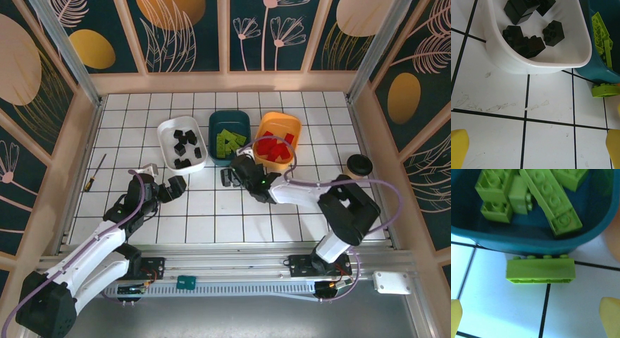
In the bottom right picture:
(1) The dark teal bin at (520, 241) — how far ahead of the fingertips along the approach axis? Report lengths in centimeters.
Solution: Estimated 2.8 cm.
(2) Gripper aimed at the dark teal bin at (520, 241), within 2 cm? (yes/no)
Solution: No.
